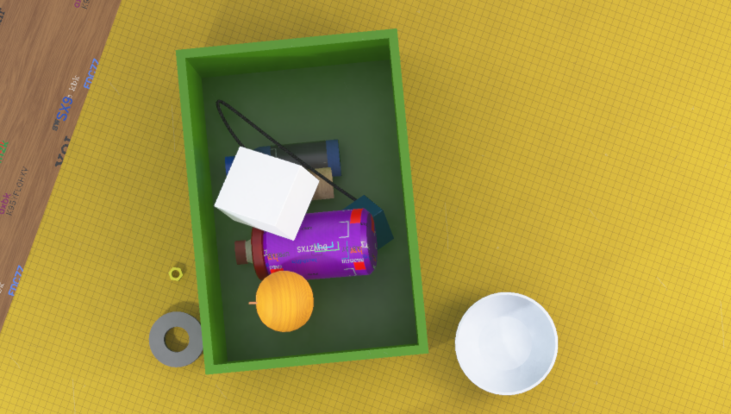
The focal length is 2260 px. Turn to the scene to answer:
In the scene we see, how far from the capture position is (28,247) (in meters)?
3.63

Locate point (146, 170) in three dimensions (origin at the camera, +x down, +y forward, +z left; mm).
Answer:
(-46, 2856, 276)

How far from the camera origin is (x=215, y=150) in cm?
285.3

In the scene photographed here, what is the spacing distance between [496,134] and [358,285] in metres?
0.26

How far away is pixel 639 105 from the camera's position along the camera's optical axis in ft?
9.36

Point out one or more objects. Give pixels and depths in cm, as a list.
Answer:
- box (266, 192): 262.4 cm

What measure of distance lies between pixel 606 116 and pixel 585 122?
0.03m

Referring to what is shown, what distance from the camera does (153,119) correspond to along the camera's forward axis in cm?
286.0

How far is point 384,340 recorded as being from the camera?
2838mm

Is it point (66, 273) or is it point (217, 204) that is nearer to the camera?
point (217, 204)

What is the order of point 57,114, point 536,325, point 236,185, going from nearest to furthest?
point 236,185 → point 536,325 → point 57,114

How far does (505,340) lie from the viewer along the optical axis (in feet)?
9.30

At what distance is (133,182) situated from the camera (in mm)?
2856

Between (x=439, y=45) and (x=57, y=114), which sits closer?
(x=439, y=45)

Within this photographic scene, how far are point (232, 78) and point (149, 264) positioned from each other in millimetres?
256

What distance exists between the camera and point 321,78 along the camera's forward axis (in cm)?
285.6

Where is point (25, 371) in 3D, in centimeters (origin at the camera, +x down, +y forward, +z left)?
(20.7, 284.6, 42.8)

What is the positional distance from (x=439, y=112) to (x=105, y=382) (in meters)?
0.54
